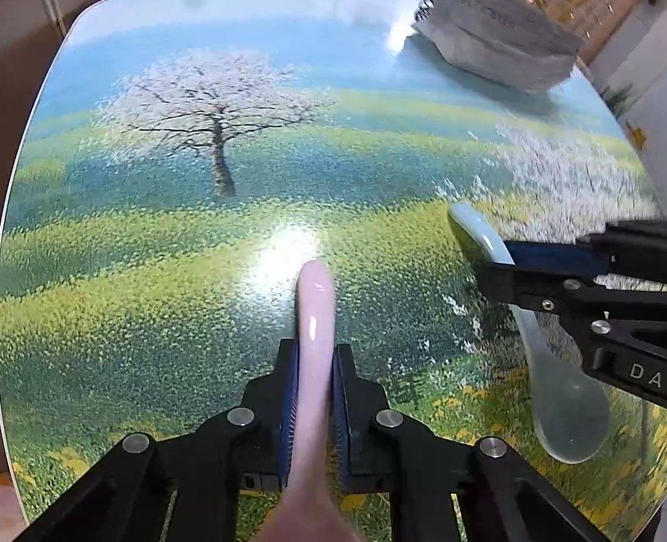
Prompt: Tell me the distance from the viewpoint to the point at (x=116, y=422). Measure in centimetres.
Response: Depth: 10.3cm.

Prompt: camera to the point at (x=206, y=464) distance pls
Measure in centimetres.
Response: 6.1cm.

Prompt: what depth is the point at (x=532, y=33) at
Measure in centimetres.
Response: Somewhere near 17.0cm.

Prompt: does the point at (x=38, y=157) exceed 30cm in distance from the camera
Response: no

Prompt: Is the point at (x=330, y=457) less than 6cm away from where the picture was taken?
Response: no

